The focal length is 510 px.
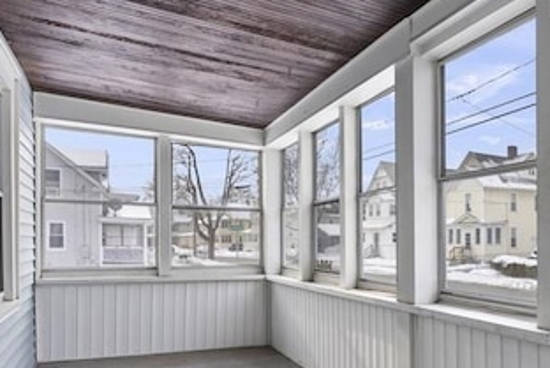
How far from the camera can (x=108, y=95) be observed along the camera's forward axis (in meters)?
5.46

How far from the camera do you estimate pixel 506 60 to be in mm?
2524

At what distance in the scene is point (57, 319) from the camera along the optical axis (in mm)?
5484

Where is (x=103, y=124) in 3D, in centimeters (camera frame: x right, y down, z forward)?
(-162, -56, 564)

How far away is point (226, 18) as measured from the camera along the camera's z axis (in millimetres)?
3482

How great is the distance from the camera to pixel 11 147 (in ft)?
14.4

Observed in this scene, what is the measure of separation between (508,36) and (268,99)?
2.85 metres

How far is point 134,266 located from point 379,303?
3388 mm

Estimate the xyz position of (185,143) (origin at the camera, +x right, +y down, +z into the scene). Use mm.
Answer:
(-923, -421, 6123)

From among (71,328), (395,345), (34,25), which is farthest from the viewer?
(71,328)

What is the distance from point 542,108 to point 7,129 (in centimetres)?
387

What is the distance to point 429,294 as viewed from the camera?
295cm

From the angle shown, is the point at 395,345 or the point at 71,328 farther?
the point at 71,328

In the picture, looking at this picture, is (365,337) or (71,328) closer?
(365,337)

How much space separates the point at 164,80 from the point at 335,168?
5.36ft

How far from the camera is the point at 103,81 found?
5005 mm

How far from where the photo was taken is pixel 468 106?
2.82 meters

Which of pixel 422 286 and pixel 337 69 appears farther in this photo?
pixel 337 69

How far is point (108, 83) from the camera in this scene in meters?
5.05

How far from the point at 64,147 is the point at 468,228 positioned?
14.5 ft

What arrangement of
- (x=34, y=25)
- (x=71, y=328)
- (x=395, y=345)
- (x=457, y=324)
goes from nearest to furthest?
1. (x=457, y=324)
2. (x=395, y=345)
3. (x=34, y=25)
4. (x=71, y=328)

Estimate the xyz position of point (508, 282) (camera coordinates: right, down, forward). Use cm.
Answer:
(121, 51, 241)

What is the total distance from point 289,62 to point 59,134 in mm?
2810
